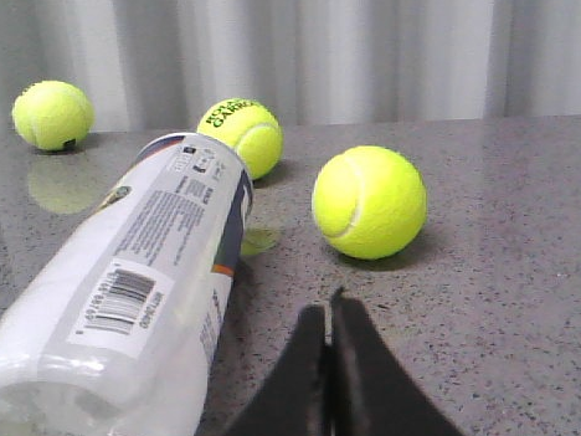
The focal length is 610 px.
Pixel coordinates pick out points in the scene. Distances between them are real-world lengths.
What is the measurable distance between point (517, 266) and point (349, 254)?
3.79 inches

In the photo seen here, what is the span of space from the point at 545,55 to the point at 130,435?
604mm

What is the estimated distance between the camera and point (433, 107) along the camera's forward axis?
0.657 metres

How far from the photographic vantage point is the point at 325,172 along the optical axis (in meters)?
0.353

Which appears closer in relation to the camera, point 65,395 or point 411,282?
point 65,395

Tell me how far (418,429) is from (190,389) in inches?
5.56

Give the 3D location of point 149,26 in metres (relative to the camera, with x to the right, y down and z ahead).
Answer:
(-0.145, -0.198, 0.631)

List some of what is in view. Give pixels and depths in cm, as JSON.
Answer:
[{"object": "smooth plastic tennis can", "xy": [127, 307], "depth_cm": 20.6}]

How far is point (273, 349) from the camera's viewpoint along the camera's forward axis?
0.952 ft

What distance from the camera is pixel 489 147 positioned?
553 mm

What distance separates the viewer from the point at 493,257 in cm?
35.9

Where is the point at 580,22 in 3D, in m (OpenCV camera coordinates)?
(0.305, -0.205, 0.622)

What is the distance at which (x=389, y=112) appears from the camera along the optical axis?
66.1cm

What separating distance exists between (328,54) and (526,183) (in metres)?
0.266

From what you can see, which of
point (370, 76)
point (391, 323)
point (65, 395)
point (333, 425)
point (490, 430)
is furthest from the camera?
point (370, 76)

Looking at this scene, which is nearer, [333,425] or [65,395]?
[333,425]

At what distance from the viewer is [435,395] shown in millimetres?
256

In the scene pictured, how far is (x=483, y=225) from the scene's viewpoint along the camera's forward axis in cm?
40.0
